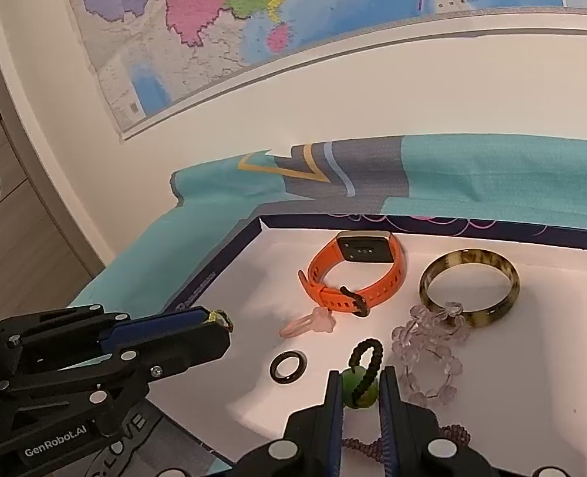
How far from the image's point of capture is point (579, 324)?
0.14 m

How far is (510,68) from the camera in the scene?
0.23 meters

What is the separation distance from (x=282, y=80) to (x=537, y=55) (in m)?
0.27

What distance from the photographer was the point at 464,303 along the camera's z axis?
19.0cm

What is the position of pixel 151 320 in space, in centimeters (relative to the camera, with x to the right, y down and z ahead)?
(-7.2, 3.8, 16.7)

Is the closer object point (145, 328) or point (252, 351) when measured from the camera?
point (145, 328)

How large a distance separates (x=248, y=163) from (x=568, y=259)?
393 mm

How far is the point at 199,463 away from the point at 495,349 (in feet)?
0.59

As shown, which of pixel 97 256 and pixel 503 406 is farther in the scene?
pixel 97 256

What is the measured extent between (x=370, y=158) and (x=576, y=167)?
19.7 cm

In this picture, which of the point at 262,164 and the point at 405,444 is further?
the point at 262,164

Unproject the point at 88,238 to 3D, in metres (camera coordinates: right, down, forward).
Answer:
(-0.838, -0.031, 1.300)

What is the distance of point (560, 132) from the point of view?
0.23 m

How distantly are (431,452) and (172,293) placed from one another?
1.046 ft

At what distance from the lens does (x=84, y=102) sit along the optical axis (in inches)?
29.02

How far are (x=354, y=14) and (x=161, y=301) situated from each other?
329mm

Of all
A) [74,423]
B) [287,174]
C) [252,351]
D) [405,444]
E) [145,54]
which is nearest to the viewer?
[405,444]

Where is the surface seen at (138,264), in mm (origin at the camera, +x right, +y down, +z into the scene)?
(-210, 27, 452)

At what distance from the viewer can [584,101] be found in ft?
0.66

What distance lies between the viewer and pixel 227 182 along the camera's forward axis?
0.52 meters

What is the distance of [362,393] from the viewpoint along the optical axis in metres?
0.11

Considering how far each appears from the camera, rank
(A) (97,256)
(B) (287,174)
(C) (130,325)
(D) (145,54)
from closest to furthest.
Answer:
(C) (130,325) → (B) (287,174) → (D) (145,54) → (A) (97,256)

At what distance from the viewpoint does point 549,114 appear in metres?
0.23
